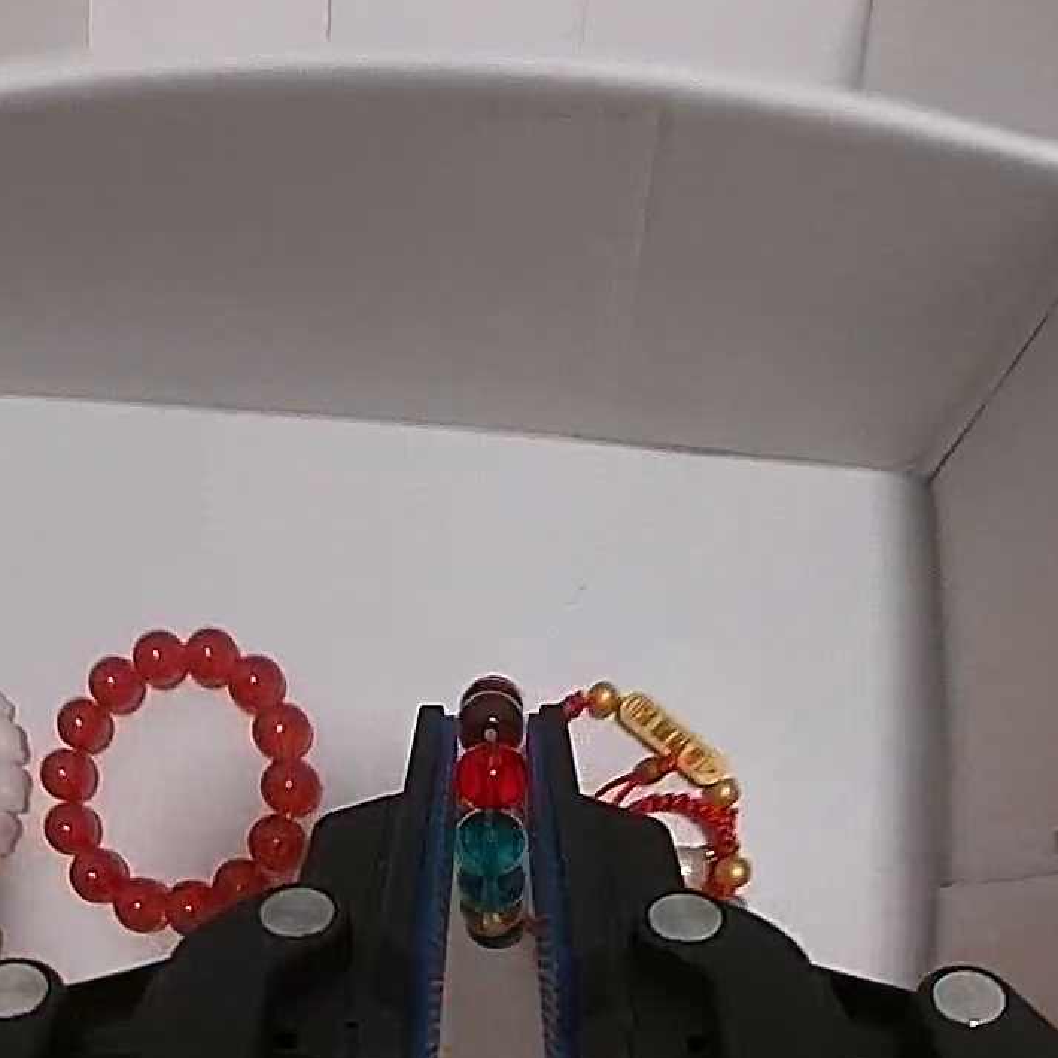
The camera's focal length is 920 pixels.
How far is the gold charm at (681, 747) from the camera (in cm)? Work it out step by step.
True span ≈ 3.1 cm
Endpoints: (621, 700), (723, 781)
Span in pixels = √((723 - 621)² + (781 - 700)²) = 130 px
Depth = focal length × true span / span in pixels = 920 × 3.1 / 130 = 21.9 cm
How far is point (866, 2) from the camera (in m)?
0.32
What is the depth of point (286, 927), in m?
0.07
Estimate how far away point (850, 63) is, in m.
0.33
